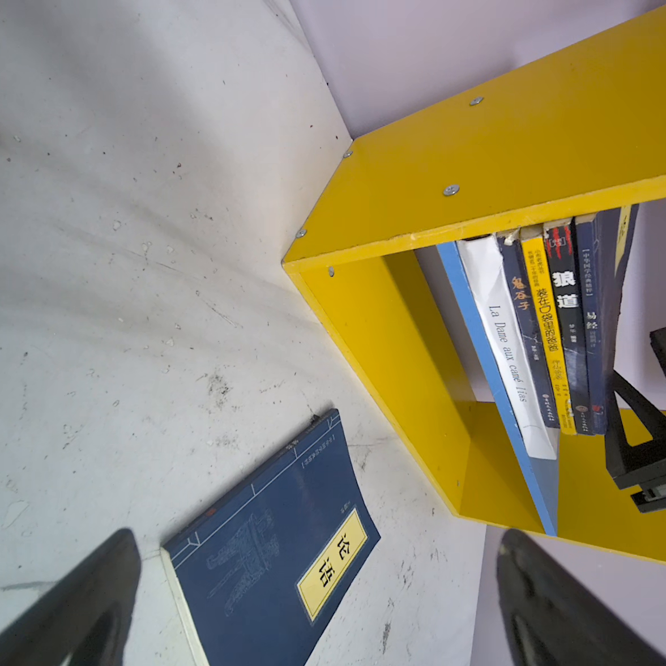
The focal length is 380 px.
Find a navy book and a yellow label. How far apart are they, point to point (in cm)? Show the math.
Navy book: at (263, 564), depth ≈ 27.4 cm
Yellow label: at (327, 570), depth ≈ 32.3 cm
Offset in the image plane ≈ 5.6 cm
Depth offset = 32.3 − 27.4 = 4.9 cm
Total distance = √(offset in the image plane² + depth offset²) = √(5.6² + 4.9²) = 7.4 cm
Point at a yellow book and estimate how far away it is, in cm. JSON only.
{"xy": [531, 234], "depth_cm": 22.0}
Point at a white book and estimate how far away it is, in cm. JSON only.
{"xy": [482, 258], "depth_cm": 24.5}
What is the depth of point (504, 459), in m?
0.626
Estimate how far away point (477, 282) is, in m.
0.261
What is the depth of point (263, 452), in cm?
29.9
